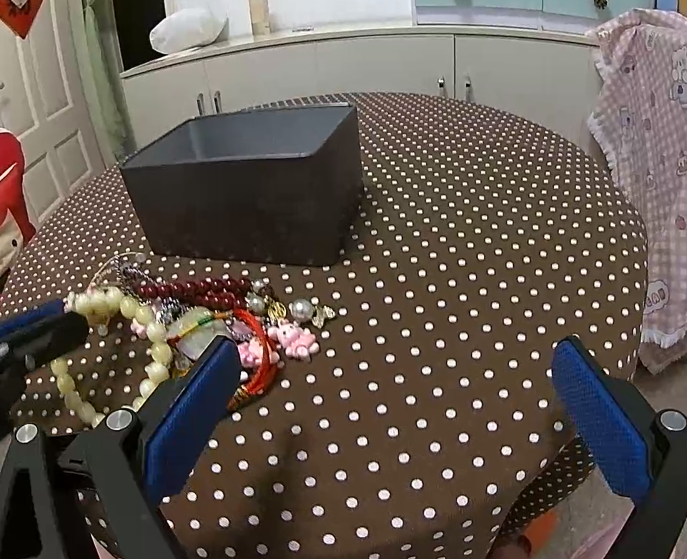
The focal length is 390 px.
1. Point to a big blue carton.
The camera can't see the big blue carton from here.
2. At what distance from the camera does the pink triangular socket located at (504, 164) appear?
No pink triangular socket in view, so I can't say.
